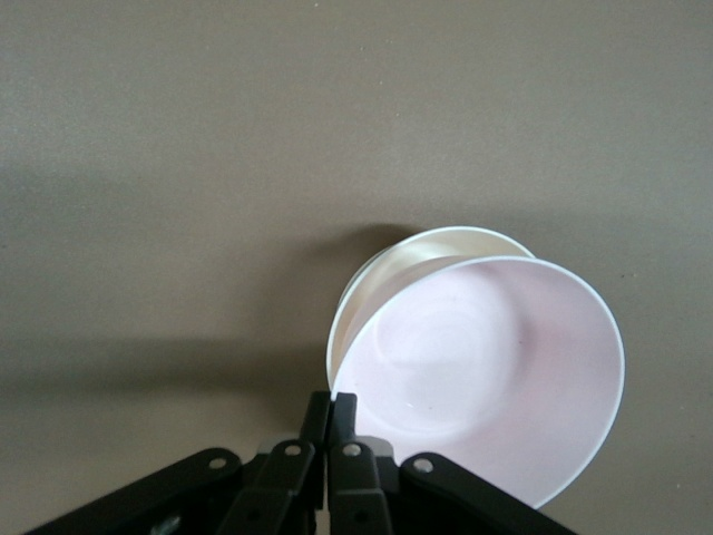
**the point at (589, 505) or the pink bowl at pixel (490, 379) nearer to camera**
the pink bowl at pixel (490, 379)

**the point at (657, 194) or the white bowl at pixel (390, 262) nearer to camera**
the white bowl at pixel (390, 262)

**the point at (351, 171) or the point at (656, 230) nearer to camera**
the point at (351, 171)

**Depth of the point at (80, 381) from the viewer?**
around 7.9 inches

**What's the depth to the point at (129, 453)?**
around 8.3 inches

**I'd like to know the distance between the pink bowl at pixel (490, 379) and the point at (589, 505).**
around 6.1 inches

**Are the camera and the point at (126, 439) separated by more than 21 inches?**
no

